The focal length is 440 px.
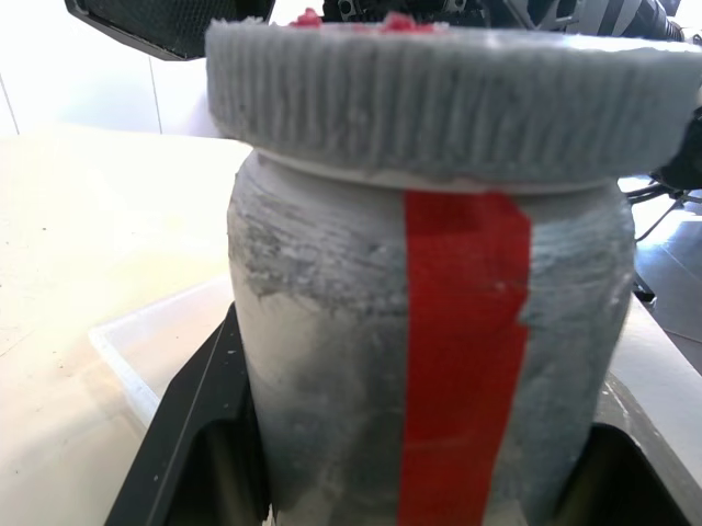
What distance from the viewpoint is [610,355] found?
0.062 m

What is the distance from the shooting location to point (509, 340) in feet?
0.184

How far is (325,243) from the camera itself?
0.182 feet

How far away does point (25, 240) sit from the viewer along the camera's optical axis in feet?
1.078

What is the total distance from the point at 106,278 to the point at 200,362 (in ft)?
0.865

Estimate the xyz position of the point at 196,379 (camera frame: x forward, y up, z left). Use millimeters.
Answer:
(64, -17, 23)

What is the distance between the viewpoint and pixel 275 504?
0.066 metres

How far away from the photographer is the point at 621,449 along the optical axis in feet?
0.199

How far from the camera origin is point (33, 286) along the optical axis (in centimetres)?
27.7

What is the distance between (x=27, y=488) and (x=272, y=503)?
154 mm

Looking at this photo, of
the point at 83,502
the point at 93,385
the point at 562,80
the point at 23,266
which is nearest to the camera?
the point at 562,80

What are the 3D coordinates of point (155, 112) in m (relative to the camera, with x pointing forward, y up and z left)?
(0.838, 0.297, 0.382)

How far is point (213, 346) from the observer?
7.0 centimetres

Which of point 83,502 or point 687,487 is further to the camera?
point 83,502

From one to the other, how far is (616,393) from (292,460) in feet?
0.165

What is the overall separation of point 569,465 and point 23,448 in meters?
0.208

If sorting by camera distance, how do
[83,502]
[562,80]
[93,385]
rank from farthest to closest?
[93,385]
[83,502]
[562,80]

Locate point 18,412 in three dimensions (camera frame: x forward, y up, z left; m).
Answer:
(0.192, -0.067, 0.150)

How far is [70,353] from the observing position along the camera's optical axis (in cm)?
22.6

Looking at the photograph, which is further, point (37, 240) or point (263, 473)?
point (37, 240)

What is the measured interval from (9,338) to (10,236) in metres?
0.142

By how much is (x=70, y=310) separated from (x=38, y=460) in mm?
108

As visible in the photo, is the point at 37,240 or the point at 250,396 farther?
the point at 37,240
